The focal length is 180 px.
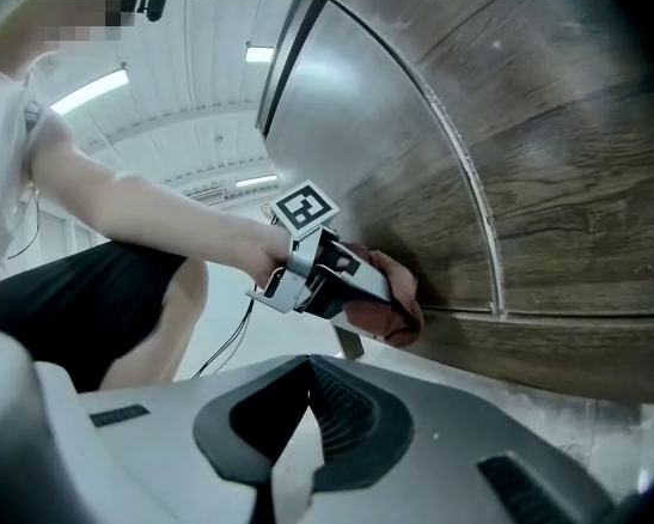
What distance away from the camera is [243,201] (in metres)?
4.750

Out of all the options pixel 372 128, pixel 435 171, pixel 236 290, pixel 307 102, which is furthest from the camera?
pixel 236 290

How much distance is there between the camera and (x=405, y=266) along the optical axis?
0.227 meters

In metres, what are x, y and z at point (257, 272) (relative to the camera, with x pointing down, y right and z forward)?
(0.012, -0.083, 0.208)

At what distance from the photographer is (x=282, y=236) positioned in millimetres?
206

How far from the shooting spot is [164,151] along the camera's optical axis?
83.36 inches

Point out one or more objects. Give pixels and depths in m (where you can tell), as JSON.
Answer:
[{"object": "cloth", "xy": [396, 309], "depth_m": 0.203}, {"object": "cabinet", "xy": [555, 194]}]

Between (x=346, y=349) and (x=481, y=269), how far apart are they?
410 millimetres

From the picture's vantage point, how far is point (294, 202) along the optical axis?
21.0 cm

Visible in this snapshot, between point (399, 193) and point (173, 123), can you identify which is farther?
point (173, 123)

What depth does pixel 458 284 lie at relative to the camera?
0.172 m

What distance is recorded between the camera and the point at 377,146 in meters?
0.197

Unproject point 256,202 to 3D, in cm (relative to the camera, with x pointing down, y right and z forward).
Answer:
(-177.4, -206.5, 500.3)

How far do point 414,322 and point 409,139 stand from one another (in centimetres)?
20.0

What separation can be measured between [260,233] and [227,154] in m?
4.148

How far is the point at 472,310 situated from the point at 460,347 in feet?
0.187

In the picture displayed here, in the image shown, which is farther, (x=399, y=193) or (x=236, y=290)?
(x=236, y=290)

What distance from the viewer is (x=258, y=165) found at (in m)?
3.826
